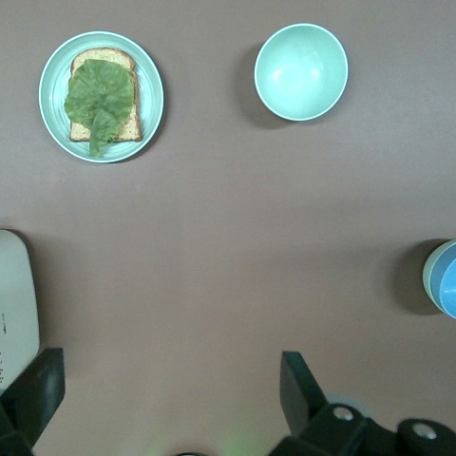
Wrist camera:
The real-world width of the green bowl at x=301, y=66 is close to 5.2 inches.
The width across the plate works out to 7.9 inches.
The straight-line distance between the green bowl at x=301, y=66 and the plate at x=56, y=71 is 15.3 inches.
